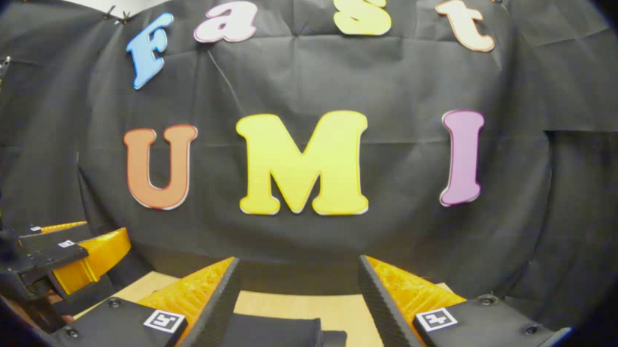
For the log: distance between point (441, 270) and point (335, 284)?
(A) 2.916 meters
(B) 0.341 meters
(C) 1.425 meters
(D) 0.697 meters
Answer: (B)
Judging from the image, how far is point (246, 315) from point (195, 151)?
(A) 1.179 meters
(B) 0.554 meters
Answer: (B)
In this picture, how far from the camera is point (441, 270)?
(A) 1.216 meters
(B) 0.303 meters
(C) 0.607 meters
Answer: (C)
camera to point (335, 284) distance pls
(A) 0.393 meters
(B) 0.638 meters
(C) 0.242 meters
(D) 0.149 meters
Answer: (B)
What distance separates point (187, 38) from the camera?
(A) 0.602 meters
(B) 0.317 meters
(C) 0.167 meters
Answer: (A)
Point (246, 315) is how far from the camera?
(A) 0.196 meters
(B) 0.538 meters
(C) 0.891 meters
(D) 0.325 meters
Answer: (B)
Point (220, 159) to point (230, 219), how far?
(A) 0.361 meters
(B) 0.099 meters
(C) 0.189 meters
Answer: (C)
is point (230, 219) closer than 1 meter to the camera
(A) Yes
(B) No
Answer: (A)
